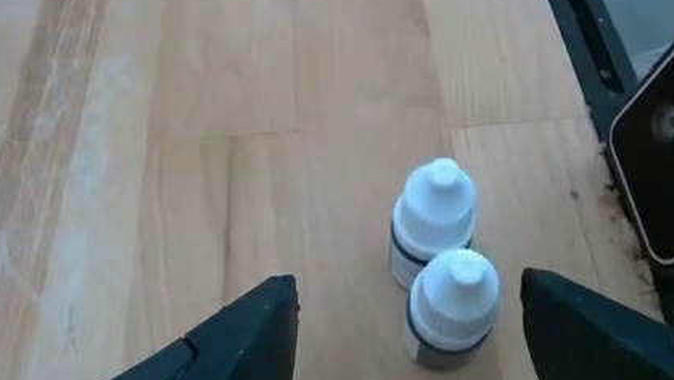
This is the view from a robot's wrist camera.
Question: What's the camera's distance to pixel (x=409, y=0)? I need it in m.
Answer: 0.184 meters

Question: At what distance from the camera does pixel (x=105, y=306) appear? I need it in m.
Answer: 0.138 meters

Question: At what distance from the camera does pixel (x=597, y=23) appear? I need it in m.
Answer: 0.178 meters

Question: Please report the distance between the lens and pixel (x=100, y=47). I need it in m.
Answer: 0.181 meters

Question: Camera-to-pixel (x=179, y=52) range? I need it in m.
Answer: 0.178 meters

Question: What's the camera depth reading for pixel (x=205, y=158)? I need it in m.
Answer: 0.158 meters

